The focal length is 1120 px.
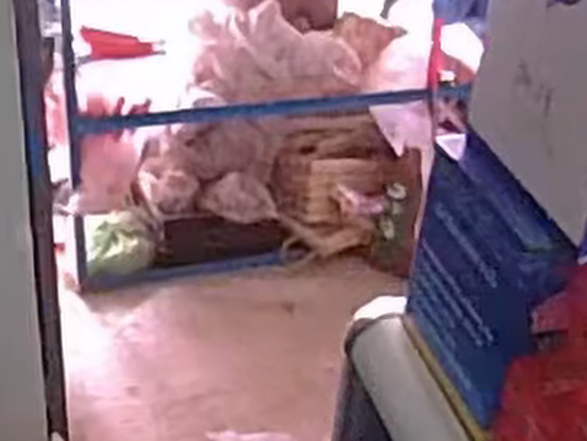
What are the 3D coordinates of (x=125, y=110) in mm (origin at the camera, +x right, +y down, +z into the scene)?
(-359, -233, 2412)

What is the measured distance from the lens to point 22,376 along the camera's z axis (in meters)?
1.860

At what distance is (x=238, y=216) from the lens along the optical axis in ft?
9.058

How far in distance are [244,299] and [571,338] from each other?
207.5 centimetres

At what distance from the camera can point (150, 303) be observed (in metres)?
2.600

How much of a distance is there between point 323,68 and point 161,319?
0.792 meters

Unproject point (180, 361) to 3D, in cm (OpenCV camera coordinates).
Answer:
(-24.8, 31.2, 245.0)

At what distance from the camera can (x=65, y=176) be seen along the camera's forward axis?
8.073 feet

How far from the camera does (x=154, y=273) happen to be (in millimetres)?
2788

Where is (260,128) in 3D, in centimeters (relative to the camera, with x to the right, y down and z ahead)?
(-8.0, -22.4, 274.6)

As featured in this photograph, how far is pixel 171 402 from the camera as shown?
7.835 ft

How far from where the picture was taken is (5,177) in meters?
1.888

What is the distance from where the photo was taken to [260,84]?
112.87 inches

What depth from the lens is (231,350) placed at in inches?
96.93
